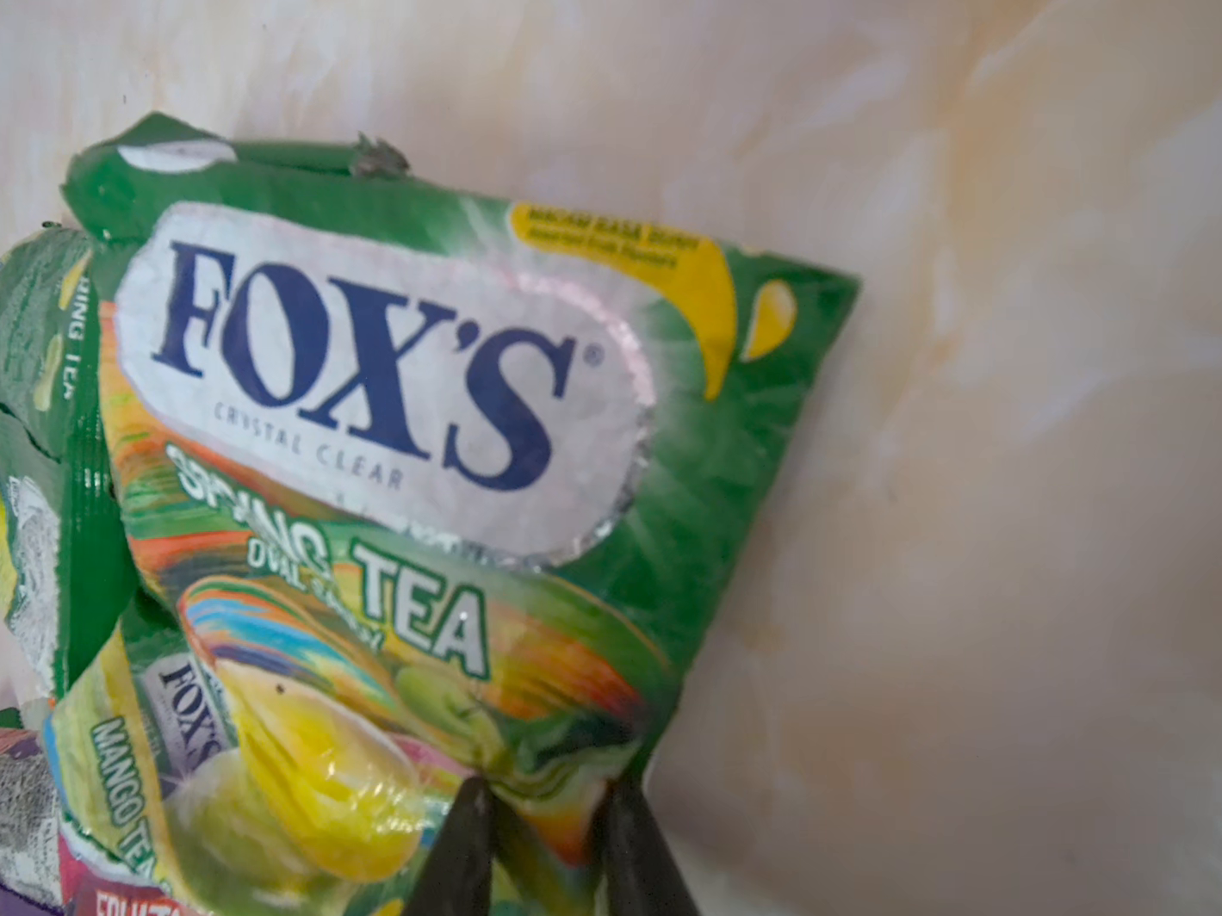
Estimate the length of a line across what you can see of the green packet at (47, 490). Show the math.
Actual size ≈ 11.4 cm
Endpoints: (14, 246), (73, 677)
Apparent size = √((73 − 14)² + (677 − 246)²) = 435 px
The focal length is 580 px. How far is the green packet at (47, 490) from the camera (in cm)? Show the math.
Distance from the camera = focal length × actual size / apparent size = 580 × 11.4 / 435 = 15.2 cm
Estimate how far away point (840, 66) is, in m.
0.071
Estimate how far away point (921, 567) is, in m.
0.071
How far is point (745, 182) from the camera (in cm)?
7.8
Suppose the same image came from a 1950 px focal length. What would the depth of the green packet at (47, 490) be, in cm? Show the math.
Distance from the camera = focal length × actual size / apparent size = 1950 × 11.4 / 435 = 51.1 cm
